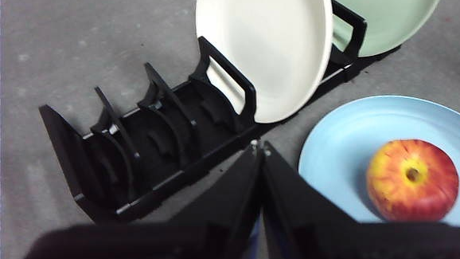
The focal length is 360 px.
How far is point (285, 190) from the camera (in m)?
0.09
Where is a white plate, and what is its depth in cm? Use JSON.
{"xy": [264, 11], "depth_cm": 38.6}
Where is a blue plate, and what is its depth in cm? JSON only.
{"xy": [340, 147], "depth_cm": 38.6}
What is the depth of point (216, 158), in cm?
37.7
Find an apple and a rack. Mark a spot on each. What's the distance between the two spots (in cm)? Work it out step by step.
Apple: pixel (412, 182), depth ≈ 29.2 cm
Rack: pixel (137, 157), depth ≈ 31.0 cm
Gap across the image ≈ 22.8 cm
Depth gap = 31.0 − 29.2 = 1.8 cm
Distance = √(gap across the image² + depth gap²) = √(22.8² + 1.8²) = 22.9 cm
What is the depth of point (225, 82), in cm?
44.0
